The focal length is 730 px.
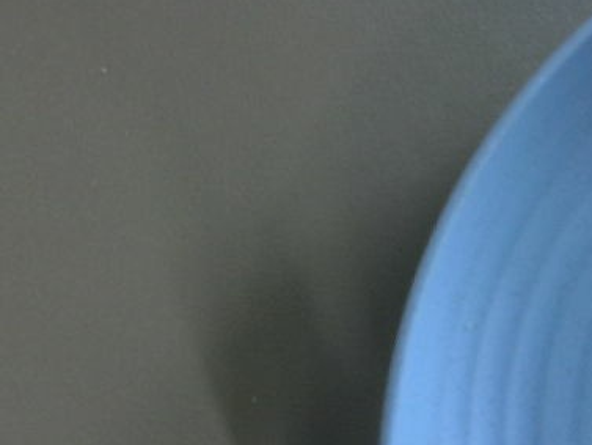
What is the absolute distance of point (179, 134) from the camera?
0.160m

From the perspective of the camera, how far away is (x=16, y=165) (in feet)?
0.520

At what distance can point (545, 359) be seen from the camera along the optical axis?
6.12 inches

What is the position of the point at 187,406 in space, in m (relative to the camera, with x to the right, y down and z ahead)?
(-0.023, 0.039, 0.159)

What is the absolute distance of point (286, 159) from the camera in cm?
16.1

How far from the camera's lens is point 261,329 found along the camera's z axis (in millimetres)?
160

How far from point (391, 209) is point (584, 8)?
0.216 ft

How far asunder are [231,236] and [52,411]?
0.051m

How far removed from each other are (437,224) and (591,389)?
51 millimetres

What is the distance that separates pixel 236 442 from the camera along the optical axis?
0.522 feet

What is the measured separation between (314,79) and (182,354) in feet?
0.217

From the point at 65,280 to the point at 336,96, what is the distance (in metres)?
0.070

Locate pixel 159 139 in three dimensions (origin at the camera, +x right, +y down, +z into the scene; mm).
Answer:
(-29, -18, 160)

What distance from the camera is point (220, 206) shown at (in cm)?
16.0

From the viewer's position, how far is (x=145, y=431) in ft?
0.520

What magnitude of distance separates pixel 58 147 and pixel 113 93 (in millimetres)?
16

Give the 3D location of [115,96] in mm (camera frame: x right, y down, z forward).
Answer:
(-39, -27, 160)

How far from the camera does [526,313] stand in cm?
15.5
